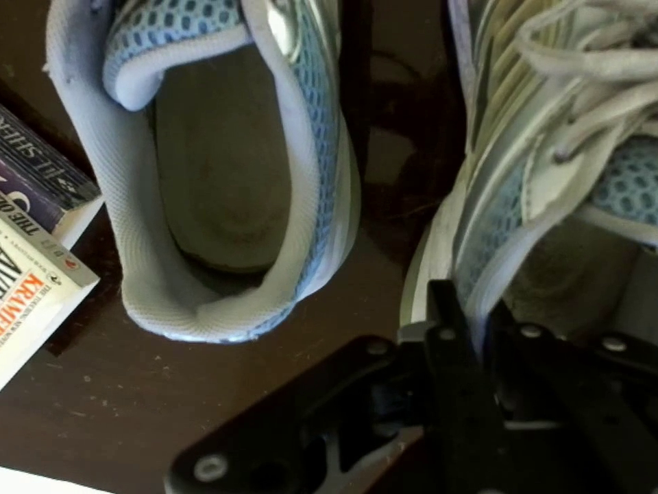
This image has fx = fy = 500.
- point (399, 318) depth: 25.5 centimeters
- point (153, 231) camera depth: 17.4 centimeters
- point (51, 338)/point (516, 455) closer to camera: point (516, 455)
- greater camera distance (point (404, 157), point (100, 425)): point (100, 425)
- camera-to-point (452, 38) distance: 21.6 centimeters
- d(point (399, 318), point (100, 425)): 18.6 centimeters
